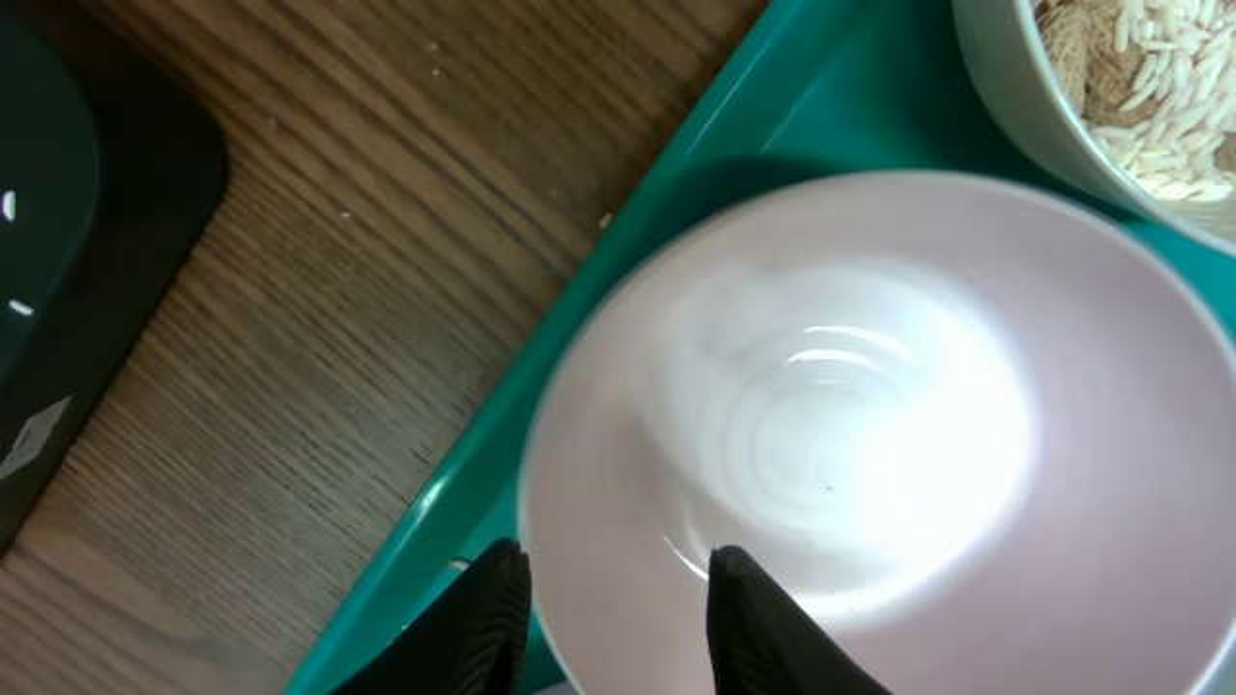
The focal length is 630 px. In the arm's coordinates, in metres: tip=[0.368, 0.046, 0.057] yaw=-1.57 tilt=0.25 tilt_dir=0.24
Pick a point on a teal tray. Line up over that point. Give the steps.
Teal tray: pixel (839, 97)
Spot straight below the gripper: (628, 457)
Gap right in the image ~ 0.043 m
Gap up in the image ~ 0.078 m
Image right, in the arm's axes = (cos(yaw), sin(yaw)) = (cos(-1.57), sin(-1.57)) = (0.001, -1.000)
Image up, in the arm's axes = (-sin(yaw), cos(yaw)) = (1.000, 0.001)
Move = gap right * image right + gap up * image up = 0.043 * (0.001, -1.000) + 0.078 * (1.000, 0.001) = (0.078, -0.043) m
New position = tip + move = (0.368, 0.046) + (0.078, -0.043) = (0.446, 0.003) m
Length of the move = sqrt(0.078**2 + (-0.043)**2) = 0.089 m
Already lined up (within 0.02 m)? 0.089 >= 0.02, so no
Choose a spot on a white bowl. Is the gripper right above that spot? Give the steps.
White bowl: pixel (1018, 87)
Spot straight below the gripper: (628, 457)
Gap right in the image ~ 0.064 m
Gap up in the image ~ 0.074 m
Image right, in the arm's axes = (cos(yaw), sin(yaw)) = (cos(-1.57), sin(-1.57)) = (0.001, -1.000)
Image up, in the arm's axes = (-sin(yaw), cos(yaw)) = (1.000, 0.001)
Move = gap right * image right + gap up * image up = 0.064 * (0.001, -1.000) + 0.074 * (1.000, 0.001) = (0.074, -0.064) m
New position = tip + move = (0.368, 0.046) + (0.074, -0.064) = (0.442, -0.018) m
Length of the move = sqrt(0.074**2 + (-0.064)**2) = 0.098 m
Lined up (within 0.02 m)? 0.098 >= 0.02, so no
